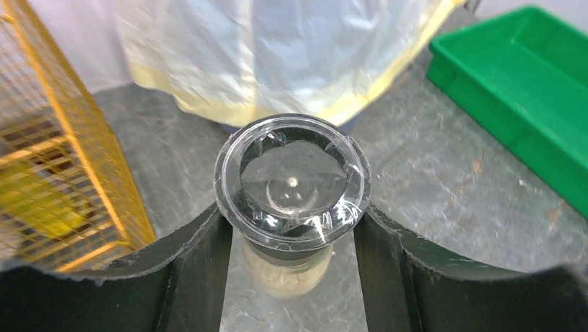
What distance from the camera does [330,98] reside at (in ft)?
0.886

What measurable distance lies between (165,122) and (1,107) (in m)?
0.200

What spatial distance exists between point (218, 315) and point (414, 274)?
0.247 feet

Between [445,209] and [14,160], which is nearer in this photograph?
[14,160]

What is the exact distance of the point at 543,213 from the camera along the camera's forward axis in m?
0.364

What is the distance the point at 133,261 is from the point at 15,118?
0.473 meters

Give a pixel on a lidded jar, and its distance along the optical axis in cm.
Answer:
(291, 180), 12.1 cm

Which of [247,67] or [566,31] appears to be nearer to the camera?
[247,67]

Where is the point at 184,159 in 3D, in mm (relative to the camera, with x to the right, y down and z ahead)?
(-137, -9, 389)

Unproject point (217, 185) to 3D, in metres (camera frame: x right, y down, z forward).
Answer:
(-0.028, 0.007, 0.115)

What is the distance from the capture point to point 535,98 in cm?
47.4

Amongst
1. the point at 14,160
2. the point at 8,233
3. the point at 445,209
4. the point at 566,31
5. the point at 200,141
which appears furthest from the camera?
the point at 566,31

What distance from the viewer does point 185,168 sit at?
1.253 feet

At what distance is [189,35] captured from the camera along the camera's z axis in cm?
22.1

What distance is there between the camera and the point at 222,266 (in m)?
0.117

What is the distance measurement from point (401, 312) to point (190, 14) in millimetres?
211

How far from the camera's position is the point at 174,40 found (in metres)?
0.231

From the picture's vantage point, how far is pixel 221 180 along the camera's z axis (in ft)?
0.381
